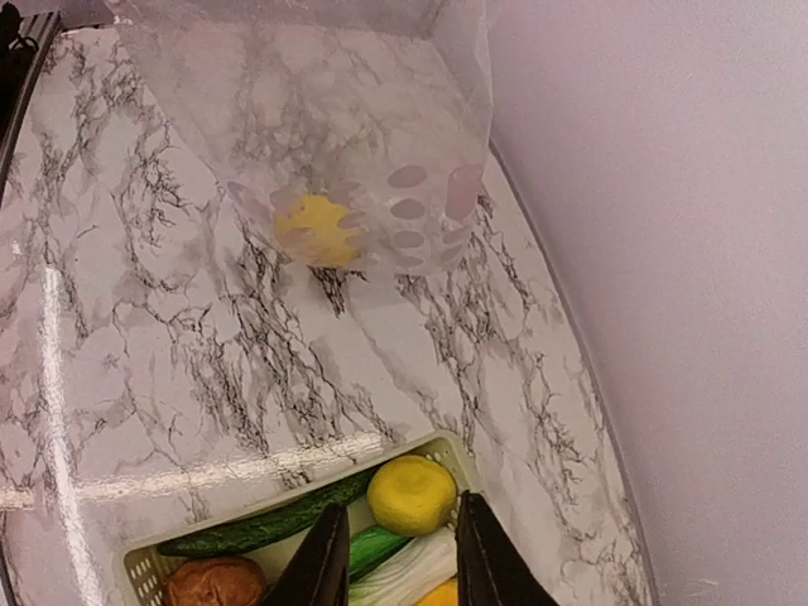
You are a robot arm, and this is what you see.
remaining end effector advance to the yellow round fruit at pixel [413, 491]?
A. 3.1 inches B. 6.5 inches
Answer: B
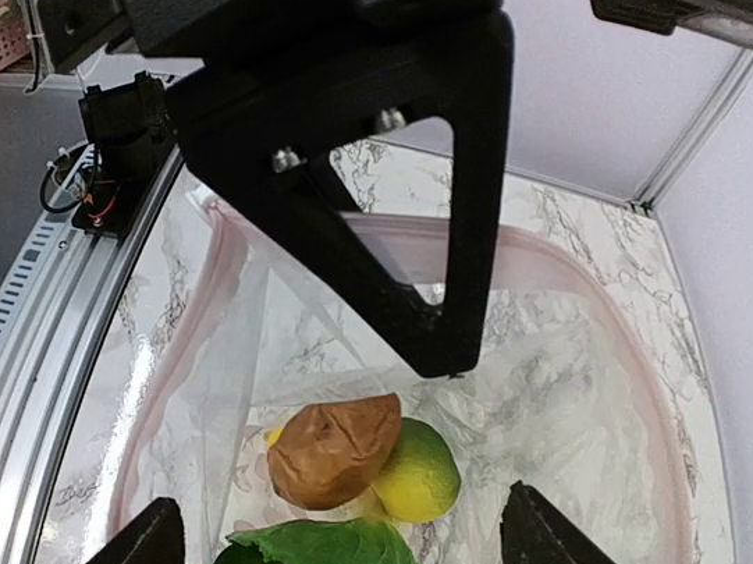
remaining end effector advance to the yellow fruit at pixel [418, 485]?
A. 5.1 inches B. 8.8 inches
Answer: A
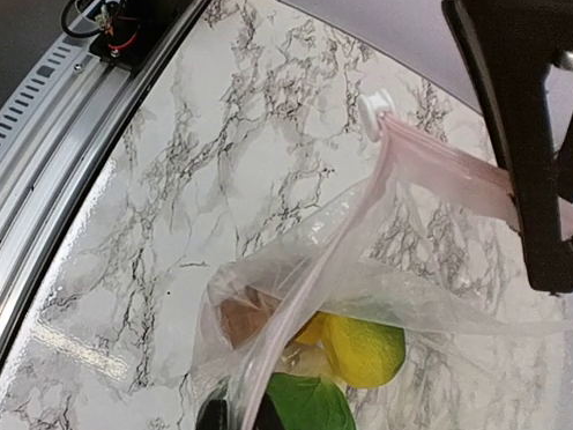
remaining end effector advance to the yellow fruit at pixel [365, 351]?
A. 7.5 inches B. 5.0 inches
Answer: B
